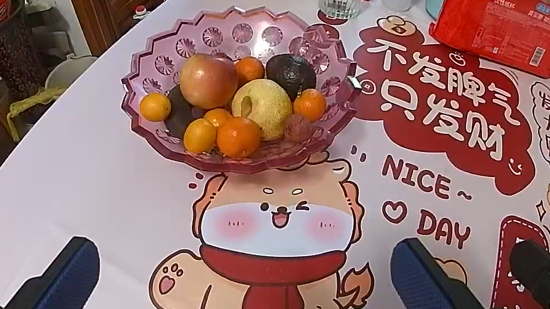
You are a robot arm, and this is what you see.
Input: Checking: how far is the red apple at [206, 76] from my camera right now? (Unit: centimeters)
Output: Roughly 37.3 cm.
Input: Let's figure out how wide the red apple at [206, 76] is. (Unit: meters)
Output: Roughly 0.065 m.
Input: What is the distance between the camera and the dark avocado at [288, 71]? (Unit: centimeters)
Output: Roughly 39.9 cm.
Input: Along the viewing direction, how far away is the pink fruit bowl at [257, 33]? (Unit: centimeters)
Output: Roughly 48.0 cm.
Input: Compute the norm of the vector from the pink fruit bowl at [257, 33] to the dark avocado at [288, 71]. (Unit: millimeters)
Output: Roughly 114 mm.
